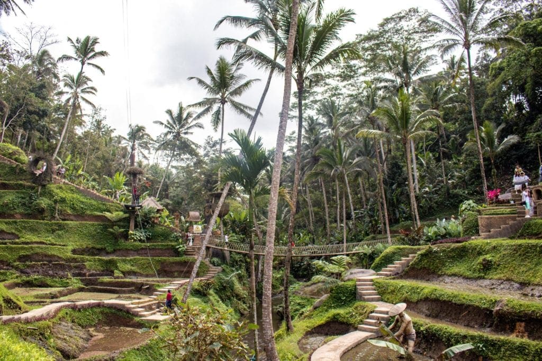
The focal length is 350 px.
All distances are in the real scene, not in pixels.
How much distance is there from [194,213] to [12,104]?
17913 millimetres

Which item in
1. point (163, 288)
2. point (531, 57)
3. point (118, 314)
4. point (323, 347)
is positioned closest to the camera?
point (323, 347)

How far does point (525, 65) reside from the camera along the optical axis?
745 inches

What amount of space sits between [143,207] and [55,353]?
1475 cm

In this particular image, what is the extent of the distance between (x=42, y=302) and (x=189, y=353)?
8129mm

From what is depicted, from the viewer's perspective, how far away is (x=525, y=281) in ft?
27.4

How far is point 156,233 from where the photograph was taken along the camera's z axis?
21.4 meters

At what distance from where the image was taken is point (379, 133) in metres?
17.9

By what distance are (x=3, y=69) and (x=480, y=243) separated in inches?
1294

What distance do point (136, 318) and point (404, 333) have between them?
8.53 meters

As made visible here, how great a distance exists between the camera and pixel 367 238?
81.0 ft

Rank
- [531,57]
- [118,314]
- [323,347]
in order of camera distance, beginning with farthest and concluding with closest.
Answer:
1. [531,57]
2. [118,314]
3. [323,347]

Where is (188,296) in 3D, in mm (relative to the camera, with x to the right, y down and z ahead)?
(-3215, 4499, 13406)

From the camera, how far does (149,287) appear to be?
15.3m

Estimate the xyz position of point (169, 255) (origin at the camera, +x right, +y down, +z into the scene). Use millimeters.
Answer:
(-5836, 4305, 19781)

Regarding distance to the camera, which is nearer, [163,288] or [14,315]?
[14,315]

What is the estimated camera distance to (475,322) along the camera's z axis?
25.2 feet

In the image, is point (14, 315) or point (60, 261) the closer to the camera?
point (14, 315)

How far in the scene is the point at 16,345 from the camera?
5367mm

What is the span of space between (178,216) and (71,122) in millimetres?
17080

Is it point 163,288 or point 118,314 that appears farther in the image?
point 163,288

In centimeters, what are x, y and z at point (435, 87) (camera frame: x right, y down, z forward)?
(1306, -740, 2745)

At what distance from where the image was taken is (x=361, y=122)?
25031 mm
